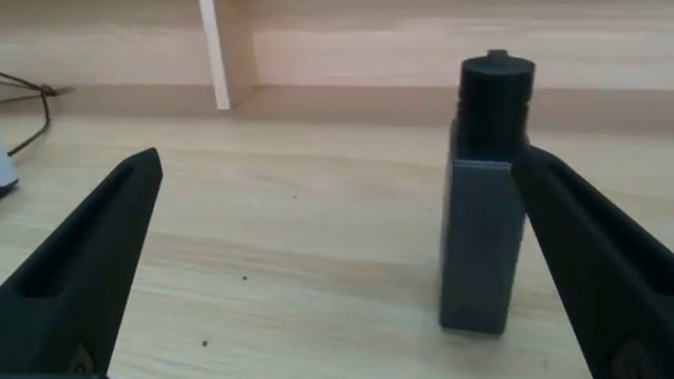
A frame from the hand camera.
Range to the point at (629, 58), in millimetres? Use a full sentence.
The camera is separated from the point at (629, 58) by 487 millimetres.

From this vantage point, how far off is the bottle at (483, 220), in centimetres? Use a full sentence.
From the lens, the bottle at (483, 220) is about 20.7 centimetres away.

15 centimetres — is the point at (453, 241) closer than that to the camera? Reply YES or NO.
NO

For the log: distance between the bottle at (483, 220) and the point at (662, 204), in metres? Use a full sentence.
The distance from the bottle at (483, 220) to the point at (662, 204) is 0.199 metres.

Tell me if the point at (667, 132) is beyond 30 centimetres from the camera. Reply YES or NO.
YES

